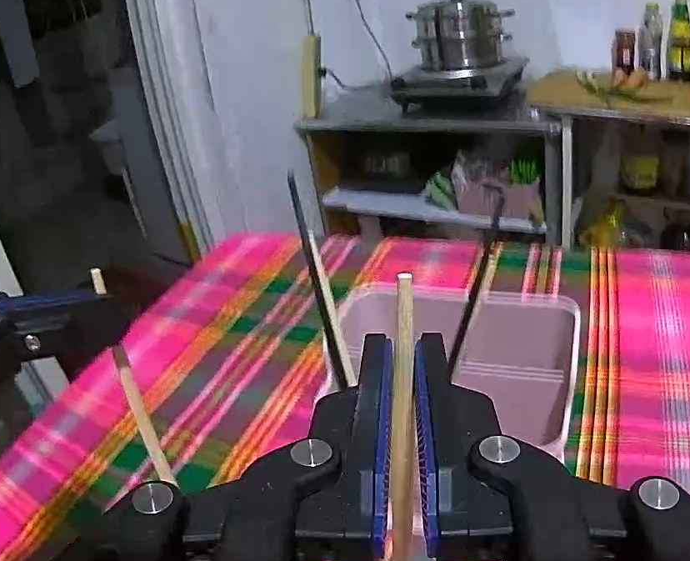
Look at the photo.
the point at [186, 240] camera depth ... 5.0 ft.
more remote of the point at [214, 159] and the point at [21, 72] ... The point at [21, 72].
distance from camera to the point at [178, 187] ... 4.5 ft.
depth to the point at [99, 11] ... 8.0 ft.
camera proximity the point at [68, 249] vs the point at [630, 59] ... The point at [630, 59].
